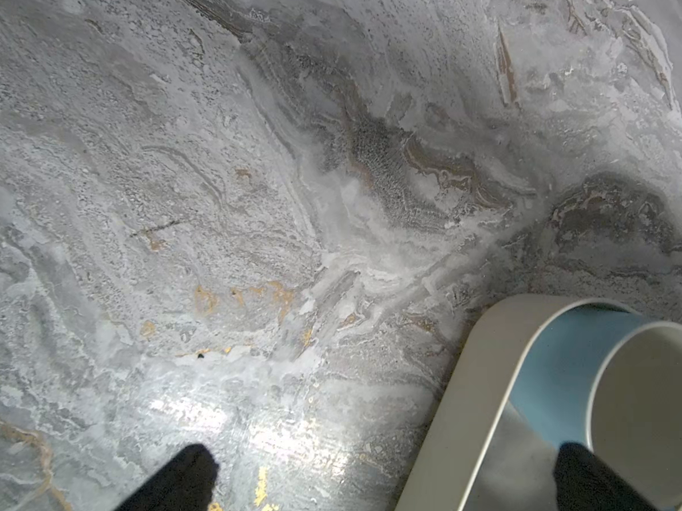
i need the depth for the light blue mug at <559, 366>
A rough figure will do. 7 in.
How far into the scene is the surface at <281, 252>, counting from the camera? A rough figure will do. 10 in.
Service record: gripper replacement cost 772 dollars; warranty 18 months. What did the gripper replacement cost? 772 dollars
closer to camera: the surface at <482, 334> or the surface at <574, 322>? The surface at <574, 322>.
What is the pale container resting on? The marble-patterned surface
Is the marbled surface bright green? No, the marbled surface is mostly grey and white, with some brown and golden patches.
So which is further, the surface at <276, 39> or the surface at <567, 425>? The surface at <276, 39>.
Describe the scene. A glossy, marble-patterned surface fills most of the view, with light reflecting off it near the bottom. At the lower right is a pale container with a light blue cup-like object in it. Two dark, blurry gripper tips show at the bottom edge.
